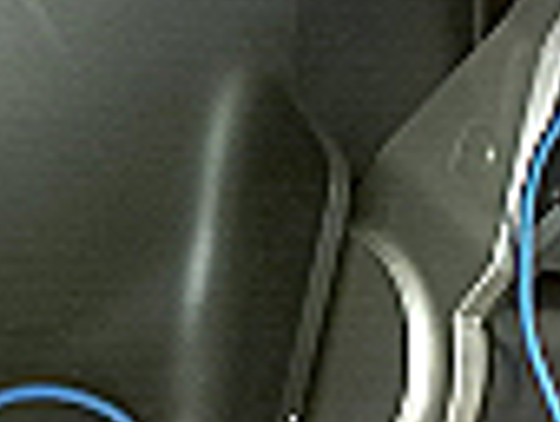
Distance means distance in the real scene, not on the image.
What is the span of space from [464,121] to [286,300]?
3.91 inches

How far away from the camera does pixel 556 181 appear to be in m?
0.197

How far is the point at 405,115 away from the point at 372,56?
4.3cm

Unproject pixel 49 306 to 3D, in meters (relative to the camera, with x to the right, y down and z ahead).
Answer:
(-0.084, 0.035, 0.222)

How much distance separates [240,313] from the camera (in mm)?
252

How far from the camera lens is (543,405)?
0.789 feet

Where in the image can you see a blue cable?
[530, 267]

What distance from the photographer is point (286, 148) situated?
0.828 ft

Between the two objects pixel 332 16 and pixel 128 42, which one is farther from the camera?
pixel 332 16

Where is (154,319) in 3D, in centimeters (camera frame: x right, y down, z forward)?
(-5.1, 4.5, 24.5)

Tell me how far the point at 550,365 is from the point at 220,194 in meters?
0.162

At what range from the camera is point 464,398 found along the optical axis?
0.206 m

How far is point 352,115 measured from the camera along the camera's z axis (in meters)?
0.350

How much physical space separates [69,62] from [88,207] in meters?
0.052

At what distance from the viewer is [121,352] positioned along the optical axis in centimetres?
23.7

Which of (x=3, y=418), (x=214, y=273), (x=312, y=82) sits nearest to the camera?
(x=3, y=418)

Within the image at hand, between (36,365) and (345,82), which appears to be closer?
(36,365)

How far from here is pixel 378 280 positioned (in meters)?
0.226
